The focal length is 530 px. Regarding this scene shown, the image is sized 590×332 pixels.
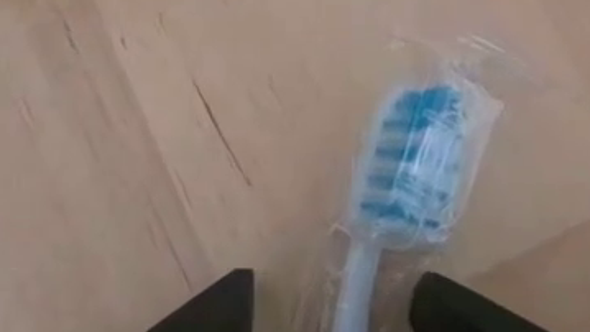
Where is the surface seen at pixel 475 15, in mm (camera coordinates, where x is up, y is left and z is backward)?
(34, -41, -124)

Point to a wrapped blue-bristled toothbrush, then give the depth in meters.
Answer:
(390, 212), 0.111 meters

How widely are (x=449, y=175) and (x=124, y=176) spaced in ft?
0.23

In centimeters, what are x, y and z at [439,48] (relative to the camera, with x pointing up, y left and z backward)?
(2.6, -3.3, -12.2)

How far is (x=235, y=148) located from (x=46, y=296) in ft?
0.17

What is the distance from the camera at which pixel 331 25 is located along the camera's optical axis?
125 mm

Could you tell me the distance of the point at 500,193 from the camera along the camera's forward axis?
0.374 ft

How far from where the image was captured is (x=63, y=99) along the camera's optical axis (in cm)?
12.3

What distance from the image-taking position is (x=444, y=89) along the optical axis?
11.9cm

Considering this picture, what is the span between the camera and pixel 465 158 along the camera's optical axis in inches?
4.57

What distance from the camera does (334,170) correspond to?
0.12 metres

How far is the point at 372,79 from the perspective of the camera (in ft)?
0.40

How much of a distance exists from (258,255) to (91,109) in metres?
0.05

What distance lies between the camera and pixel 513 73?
0.12 m
